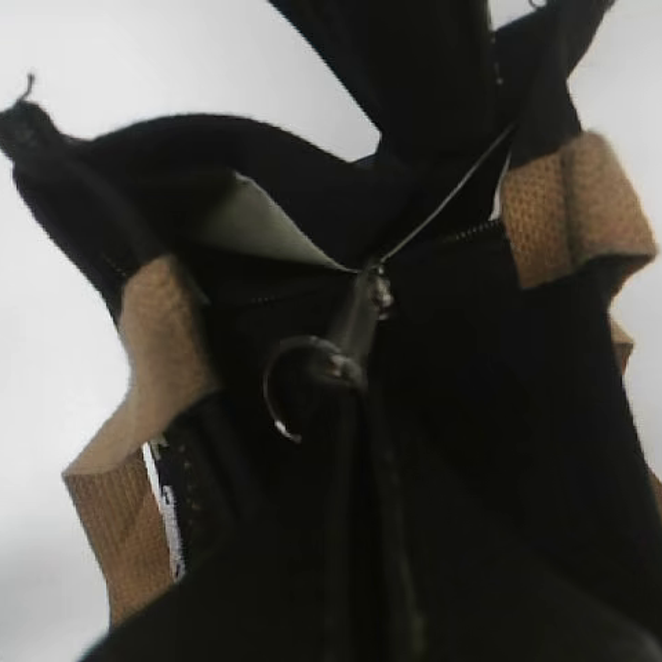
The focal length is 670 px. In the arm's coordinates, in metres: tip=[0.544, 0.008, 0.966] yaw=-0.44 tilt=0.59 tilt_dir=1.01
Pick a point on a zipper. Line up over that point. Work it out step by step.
Zipper: at (476, 232)
Going straight down, the gripper lands at: (325, 426)
Offset right in the image ≈ 0.022 m
Offset up in the image ≈ 0.040 m
Image right, in the arm's axes = (cos(yaw), sin(yaw)) = (cos(-0.44), sin(-0.44)) = (0.905, -0.426)
Image up, in the arm's axes = (-sin(yaw), cos(yaw)) = (0.426, 0.905)
Move = offset right × image right + offset up × image up = 0.022 × (0.905, -0.426) + 0.040 × (0.426, 0.905) = (0.037, 0.027) m
New position = tip + move = (0.544, 0.008) + (0.037, 0.027) = (0.581, 0.035) m
Distance to move = √(0.037² + 0.027²) = 0.046 m
Already lined up (within 0.02 m)? 0.046 ≥ 0.02, so no
